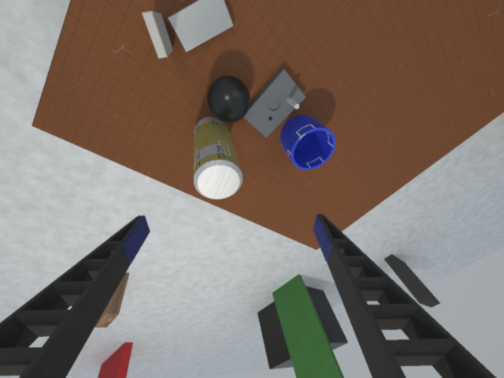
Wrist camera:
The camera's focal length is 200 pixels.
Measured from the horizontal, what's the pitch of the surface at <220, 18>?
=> About 0°.
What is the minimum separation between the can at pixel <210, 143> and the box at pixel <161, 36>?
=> About 9 cm.
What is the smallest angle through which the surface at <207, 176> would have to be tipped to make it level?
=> About 0°.
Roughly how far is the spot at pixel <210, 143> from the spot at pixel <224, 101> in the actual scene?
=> About 6 cm.
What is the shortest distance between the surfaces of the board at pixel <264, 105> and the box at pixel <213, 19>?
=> About 8 cm.
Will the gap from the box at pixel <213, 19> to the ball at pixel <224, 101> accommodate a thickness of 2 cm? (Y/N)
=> Y.
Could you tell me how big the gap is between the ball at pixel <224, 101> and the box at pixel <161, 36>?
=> About 5 cm.
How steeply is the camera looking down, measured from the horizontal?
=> About 49°.
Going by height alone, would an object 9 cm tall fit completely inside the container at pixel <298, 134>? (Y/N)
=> N.
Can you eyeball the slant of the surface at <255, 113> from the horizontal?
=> About 0°.
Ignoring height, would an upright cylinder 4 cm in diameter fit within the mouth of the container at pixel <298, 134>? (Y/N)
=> Y.
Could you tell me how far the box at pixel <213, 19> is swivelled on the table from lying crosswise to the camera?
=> About 23°.
